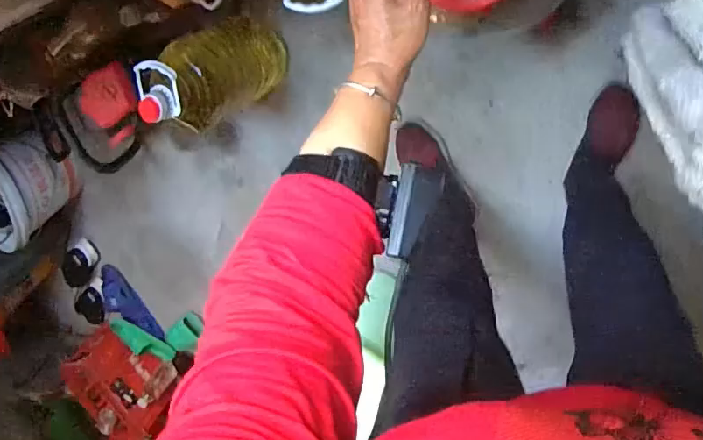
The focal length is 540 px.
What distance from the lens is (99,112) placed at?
3.254ft

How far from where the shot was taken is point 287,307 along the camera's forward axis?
0.30 meters

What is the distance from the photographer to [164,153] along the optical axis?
3.999 ft

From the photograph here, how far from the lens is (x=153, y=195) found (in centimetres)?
130.6

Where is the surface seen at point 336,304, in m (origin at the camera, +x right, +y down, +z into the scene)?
(-0.010, 0.051, 0.322)

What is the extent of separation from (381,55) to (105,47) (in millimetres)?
753

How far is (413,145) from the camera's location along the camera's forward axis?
1.01 m

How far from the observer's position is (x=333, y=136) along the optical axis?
367 millimetres

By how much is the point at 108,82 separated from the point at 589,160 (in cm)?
91.2

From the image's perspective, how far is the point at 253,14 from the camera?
0.94 metres

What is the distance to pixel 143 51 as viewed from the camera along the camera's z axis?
0.92 metres

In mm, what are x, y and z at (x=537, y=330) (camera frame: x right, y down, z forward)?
(394, 244, 1099)

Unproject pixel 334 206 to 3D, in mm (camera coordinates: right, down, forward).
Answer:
(-11, -8, 343)

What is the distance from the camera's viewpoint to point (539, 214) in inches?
39.13
